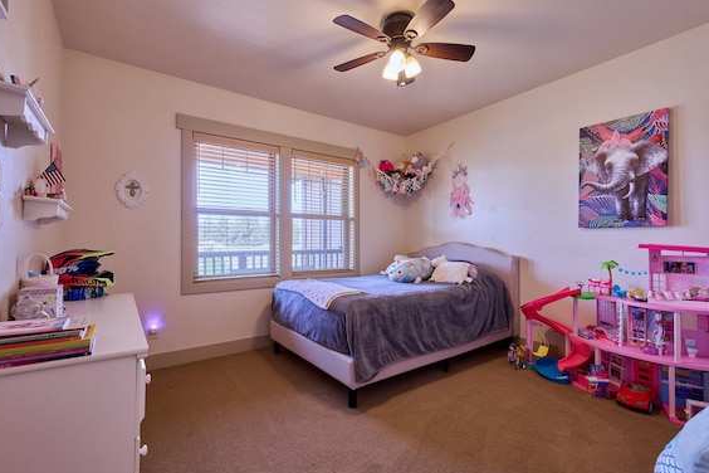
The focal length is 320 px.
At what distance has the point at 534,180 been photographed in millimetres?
3097

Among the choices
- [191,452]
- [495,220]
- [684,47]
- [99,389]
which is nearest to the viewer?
[99,389]

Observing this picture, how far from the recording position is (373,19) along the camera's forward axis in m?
2.20

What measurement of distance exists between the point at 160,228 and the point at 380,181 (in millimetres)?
2550

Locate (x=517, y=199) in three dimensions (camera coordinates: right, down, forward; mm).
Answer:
(1670, -373, 3227)

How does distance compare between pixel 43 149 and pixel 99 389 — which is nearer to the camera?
pixel 99 389

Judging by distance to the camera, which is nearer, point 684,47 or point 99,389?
point 99,389

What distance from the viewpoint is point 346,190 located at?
4.14 metres

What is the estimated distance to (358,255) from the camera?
4.13m

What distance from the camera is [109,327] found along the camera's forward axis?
4.25 ft

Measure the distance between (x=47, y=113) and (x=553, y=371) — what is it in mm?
4024

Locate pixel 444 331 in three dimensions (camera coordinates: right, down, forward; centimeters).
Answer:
(75, 79, 261)

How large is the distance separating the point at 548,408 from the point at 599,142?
2.16 meters

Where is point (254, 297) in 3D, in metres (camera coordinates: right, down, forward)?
(-1.03, 0.64, 3.37)

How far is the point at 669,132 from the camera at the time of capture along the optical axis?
229 cm

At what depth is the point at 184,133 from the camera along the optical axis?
3051 mm

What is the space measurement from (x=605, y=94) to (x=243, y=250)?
360cm

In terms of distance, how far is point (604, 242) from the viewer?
261 centimetres

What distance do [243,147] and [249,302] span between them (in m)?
1.59

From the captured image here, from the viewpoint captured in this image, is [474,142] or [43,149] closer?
[43,149]

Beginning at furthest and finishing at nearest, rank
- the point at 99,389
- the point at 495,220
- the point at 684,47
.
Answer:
the point at 495,220 > the point at 684,47 > the point at 99,389

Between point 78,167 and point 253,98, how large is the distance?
64.0 inches

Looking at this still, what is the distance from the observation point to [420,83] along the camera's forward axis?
3.03 metres
